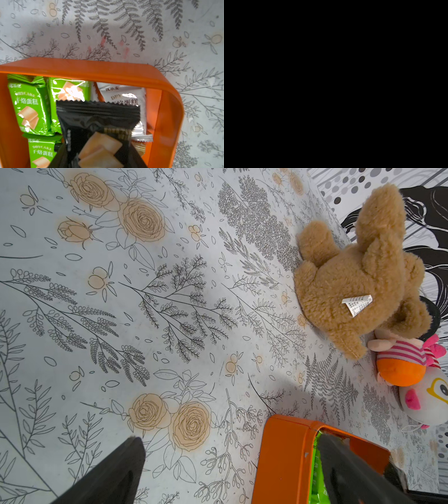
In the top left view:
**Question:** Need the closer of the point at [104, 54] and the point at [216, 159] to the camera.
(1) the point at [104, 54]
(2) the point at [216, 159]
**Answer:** 1

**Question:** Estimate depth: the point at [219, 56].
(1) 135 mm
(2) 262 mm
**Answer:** 1

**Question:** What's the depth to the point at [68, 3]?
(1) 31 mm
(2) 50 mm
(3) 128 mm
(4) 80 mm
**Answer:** 3

